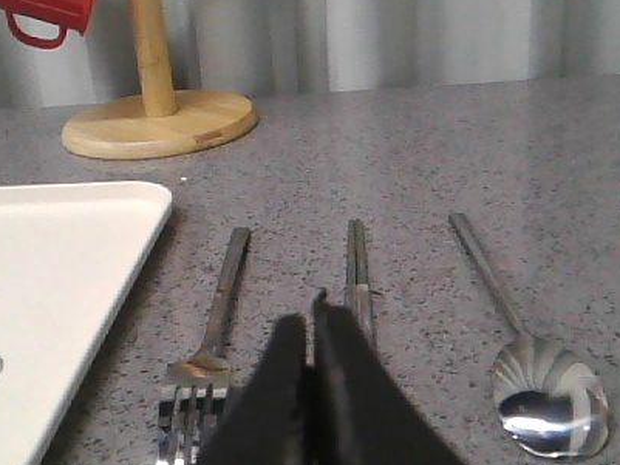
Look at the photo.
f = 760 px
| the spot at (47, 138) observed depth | 58.8 cm |
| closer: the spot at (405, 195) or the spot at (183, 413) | the spot at (183, 413) |
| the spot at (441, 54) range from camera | 65.9 cm |
